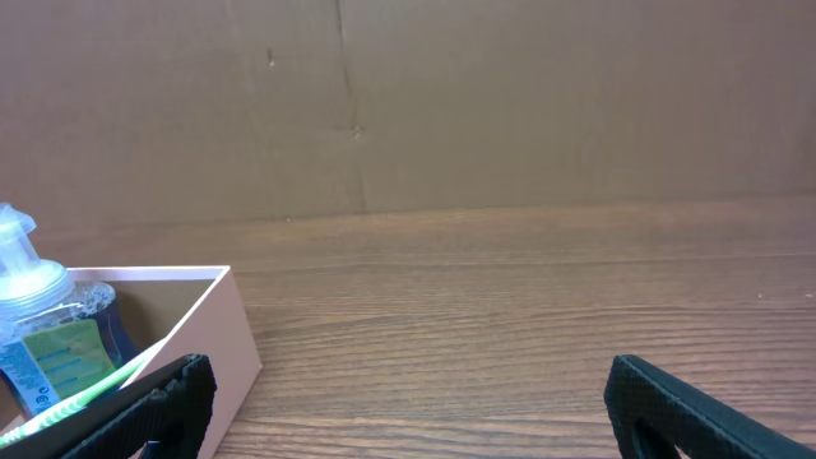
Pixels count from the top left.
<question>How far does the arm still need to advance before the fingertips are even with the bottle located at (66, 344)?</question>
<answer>I'd say 0.152 meters.</answer>
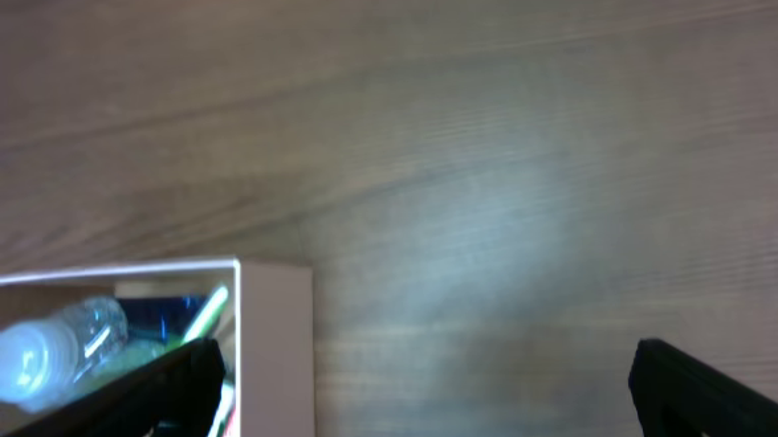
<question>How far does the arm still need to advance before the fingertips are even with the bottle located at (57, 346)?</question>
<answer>I'd say 0.109 meters.</answer>
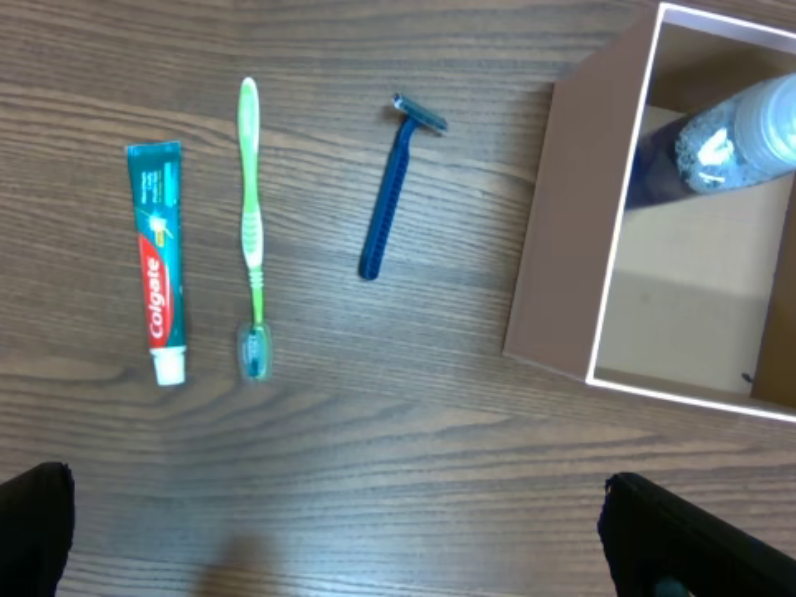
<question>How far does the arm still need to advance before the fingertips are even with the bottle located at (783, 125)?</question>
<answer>I'd say 0.173 meters.</answer>
